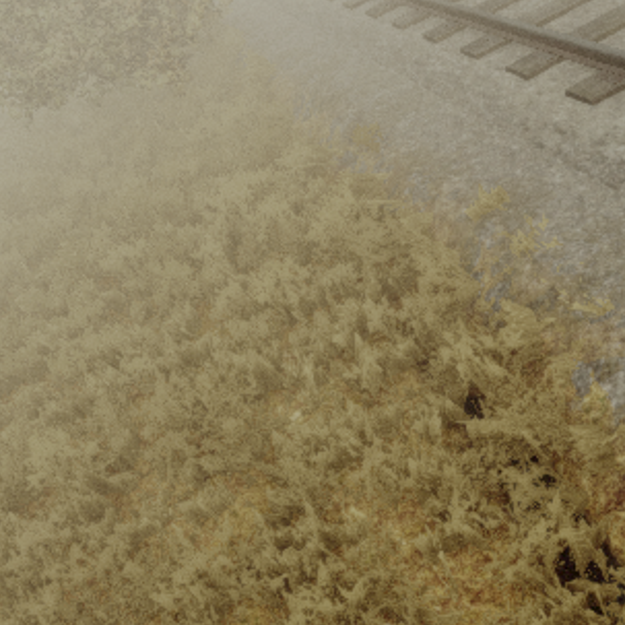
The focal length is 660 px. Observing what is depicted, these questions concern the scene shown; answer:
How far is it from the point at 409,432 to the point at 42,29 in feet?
30.8

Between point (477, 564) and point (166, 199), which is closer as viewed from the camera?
point (477, 564)

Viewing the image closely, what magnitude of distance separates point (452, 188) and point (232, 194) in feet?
8.44

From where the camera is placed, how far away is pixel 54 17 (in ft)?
32.9

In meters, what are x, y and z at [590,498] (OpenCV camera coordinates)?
(1.65, 1.08, 3.96)

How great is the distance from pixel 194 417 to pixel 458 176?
10.4ft

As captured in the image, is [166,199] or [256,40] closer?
[166,199]

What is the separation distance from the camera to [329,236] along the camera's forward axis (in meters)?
6.14

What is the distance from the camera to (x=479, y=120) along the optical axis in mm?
6590

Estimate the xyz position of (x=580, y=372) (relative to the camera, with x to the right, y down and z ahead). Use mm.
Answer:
(1710, 366, 4225)

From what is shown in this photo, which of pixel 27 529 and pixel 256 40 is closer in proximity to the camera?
pixel 27 529

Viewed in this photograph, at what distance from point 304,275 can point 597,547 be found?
3.26 metres

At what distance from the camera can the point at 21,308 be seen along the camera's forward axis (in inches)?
314

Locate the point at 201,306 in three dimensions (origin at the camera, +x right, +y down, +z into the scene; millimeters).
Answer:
(-1184, -89, 7053)

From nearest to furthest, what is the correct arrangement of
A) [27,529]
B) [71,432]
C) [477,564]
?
[477,564], [27,529], [71,432]

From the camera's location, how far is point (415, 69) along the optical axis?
26.1 feet

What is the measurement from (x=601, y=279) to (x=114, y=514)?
3894 mm

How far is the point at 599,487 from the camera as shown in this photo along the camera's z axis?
394cm

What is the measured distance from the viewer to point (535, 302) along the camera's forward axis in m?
4.69

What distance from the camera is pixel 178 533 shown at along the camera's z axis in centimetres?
434

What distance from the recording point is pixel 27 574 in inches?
193

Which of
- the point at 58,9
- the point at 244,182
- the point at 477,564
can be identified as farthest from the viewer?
the point at 58,9

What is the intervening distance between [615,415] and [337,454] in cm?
185
